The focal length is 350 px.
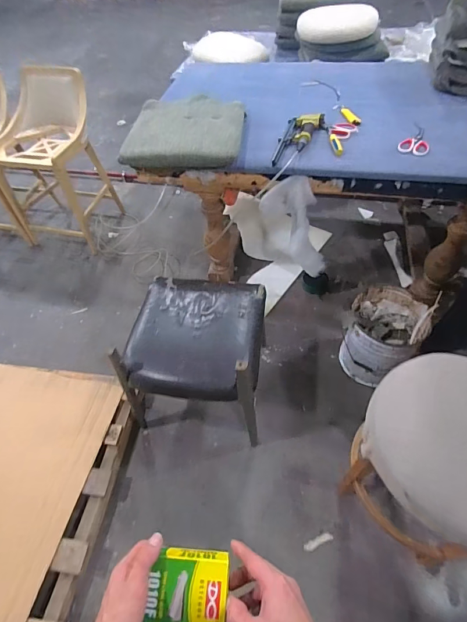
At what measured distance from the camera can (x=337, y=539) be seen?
1.20 meters

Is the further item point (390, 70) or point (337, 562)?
point (390, 70)

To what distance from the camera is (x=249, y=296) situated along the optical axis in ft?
4.28

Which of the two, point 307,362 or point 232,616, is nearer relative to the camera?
point 232,616

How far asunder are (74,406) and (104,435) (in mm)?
209

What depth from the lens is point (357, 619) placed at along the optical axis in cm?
107.4

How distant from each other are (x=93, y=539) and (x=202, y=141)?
1.42m

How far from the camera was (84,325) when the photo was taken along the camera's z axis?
1.86 m

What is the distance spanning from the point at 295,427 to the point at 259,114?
132.2 centimetres

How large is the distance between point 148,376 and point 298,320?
91.6 centimetres

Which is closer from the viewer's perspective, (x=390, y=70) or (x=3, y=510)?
(x=3, y=510)

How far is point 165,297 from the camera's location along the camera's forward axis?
130.1cm

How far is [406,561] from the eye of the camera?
1129 millimetres

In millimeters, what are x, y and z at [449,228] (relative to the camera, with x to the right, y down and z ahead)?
(889, -342, 1463)

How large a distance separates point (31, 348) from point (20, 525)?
2.855 feet

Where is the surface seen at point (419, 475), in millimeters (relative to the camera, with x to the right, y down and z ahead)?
(419, 372, 803)

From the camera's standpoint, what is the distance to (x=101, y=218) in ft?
7.27

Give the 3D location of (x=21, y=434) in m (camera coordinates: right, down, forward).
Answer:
(-0.844, 0.493, 1.392)

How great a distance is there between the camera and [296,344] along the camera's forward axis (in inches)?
63.54

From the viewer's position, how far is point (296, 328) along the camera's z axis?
65.59 inches

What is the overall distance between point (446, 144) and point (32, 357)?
80.54 inches

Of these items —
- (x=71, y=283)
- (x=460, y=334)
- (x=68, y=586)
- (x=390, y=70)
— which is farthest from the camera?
(x=71, y=283)

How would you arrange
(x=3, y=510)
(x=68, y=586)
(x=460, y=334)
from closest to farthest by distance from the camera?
(x=68, y=586), (x=3, y=510), (x=460, y=334)
